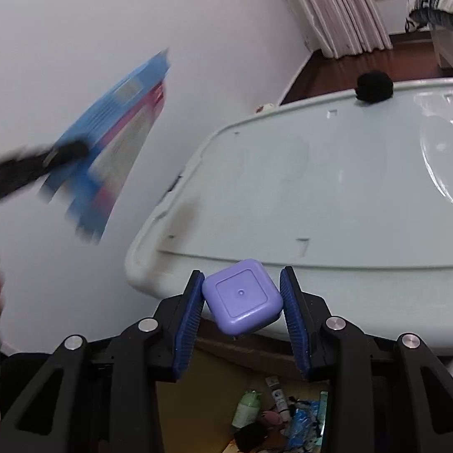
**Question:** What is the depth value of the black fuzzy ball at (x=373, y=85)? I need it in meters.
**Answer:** I'd say 0.352 m.

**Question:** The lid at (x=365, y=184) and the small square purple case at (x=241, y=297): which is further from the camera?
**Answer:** That would be the lid.

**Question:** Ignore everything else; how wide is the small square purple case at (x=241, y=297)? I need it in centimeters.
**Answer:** That'd be about 2.9 cm.

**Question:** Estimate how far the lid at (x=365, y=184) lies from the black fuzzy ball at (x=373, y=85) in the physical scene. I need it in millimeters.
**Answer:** Looks like 208 mm.

